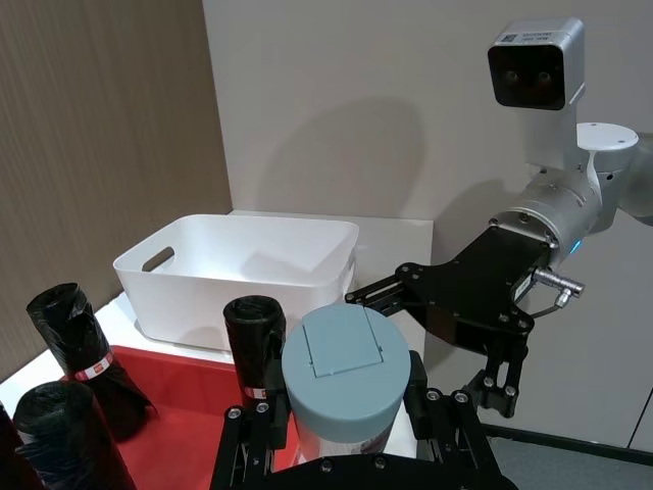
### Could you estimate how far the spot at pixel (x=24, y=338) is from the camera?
As far as I can tell, the spot at pixel (x=24, y=338) is 20 inches from the camera.

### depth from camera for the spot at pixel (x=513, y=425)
Seen from the camera, the spot at pixel (x=513, y=425) lies at a depth of 43 inches.

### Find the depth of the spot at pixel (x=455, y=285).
The spot at pixel (x=455, y=285) has a depth from the camera of 10 inches.

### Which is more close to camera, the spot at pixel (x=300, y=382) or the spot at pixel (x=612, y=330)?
In this photo, of the spot at pixel (x=300, y=382) and the spot at pixel (x=612, y=330), the one closer to the camera is the spot at pixel (x=300, y=382).

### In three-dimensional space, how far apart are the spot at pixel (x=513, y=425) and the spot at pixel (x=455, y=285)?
Measured in 3D, the distance from the spot at pixel (x=513, y=425) to the spot at pixel (x=455, y=285) is 42 inches.

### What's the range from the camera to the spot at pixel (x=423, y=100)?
The range from the camera to the spot at pixel (x=423, y=100) is 32 inches.

